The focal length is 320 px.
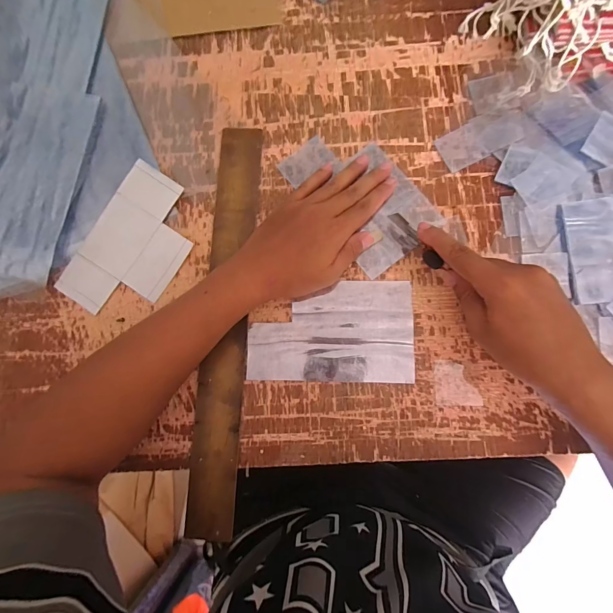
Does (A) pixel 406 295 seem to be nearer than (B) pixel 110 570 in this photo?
No

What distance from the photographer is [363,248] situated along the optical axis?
34.3 centimetres

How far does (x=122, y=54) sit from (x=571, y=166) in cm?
53.5

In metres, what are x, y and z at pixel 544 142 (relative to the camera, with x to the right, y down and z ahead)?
(0.259, -0.178, 0.353)

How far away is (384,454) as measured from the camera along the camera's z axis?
0.324 meters

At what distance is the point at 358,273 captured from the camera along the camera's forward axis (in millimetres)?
350

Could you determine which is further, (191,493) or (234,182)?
(234,182)

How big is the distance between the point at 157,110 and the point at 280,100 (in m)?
0.147

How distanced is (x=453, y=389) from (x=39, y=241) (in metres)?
0.466

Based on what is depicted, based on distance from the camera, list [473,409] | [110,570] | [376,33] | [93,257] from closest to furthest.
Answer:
[110,570] < [473,409] < [93,257] < [376,33]

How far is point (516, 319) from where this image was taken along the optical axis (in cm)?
25.5

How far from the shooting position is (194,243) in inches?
14.10

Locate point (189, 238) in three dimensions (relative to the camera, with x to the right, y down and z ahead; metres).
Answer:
(-0.130, -0.075, 0.359)

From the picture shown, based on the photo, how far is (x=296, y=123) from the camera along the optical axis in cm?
37.9

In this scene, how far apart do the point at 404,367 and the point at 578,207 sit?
0.251 metres

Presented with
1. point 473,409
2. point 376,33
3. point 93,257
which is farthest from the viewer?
point 376,33

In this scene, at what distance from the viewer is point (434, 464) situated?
1.721 ft

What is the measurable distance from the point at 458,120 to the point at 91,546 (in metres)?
0.540

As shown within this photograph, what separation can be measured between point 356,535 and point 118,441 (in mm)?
264

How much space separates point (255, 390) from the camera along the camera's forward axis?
33.7 centimetres

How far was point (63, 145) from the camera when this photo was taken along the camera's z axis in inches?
14.40

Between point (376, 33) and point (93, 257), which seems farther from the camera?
point (376, 33)

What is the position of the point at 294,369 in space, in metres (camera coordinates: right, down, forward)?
(-0.013, 0.065, 0.339)
